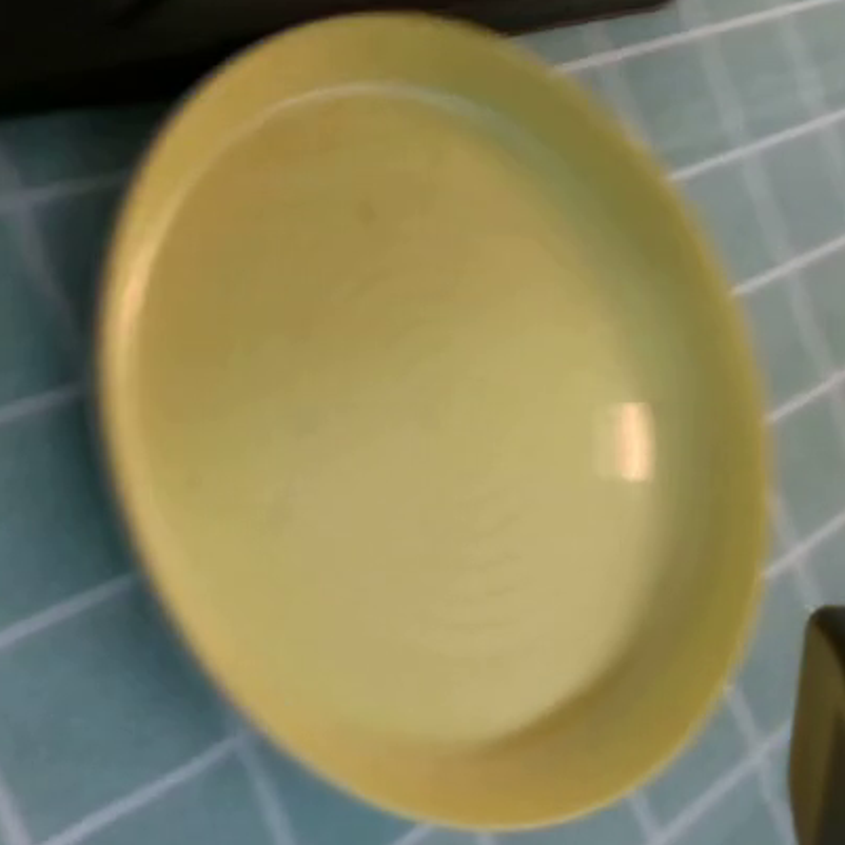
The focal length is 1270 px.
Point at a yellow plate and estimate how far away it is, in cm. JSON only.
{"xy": [422, 411], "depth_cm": 32.3}
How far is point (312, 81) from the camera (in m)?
0.305
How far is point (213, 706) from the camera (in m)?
0.293
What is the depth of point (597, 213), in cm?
36.6
